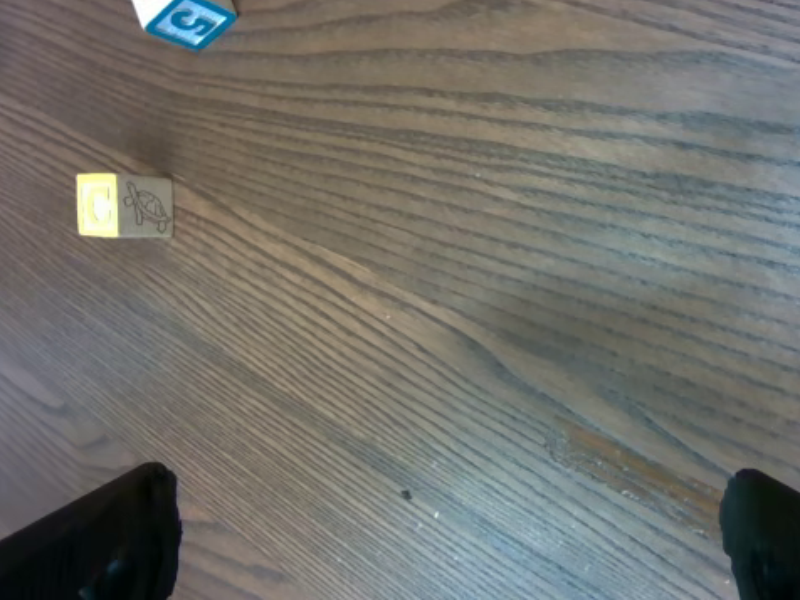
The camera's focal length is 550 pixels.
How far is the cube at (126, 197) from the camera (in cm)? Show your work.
Real size ≈ 2.8 cm
Edges: (126, 175), (126, 236)
Apparent size = 236 − 175 = 61 px
Distance = focal length × real size / apparent size = 550 × 2.8 / 61 = 25.2 cm
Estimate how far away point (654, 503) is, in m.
0.195
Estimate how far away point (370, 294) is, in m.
0.236
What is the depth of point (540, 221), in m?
0.203
